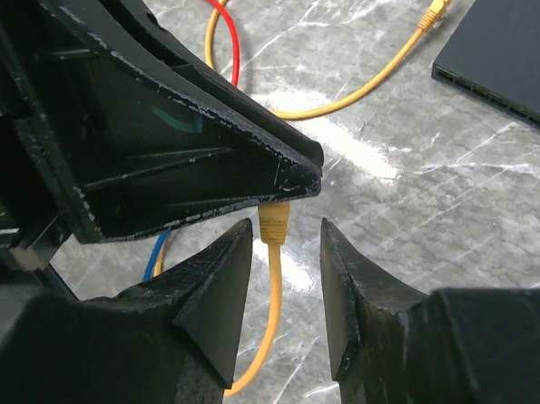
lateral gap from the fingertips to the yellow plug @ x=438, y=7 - 11.2 cm to the right
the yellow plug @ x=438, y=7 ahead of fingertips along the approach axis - 19.8 cm
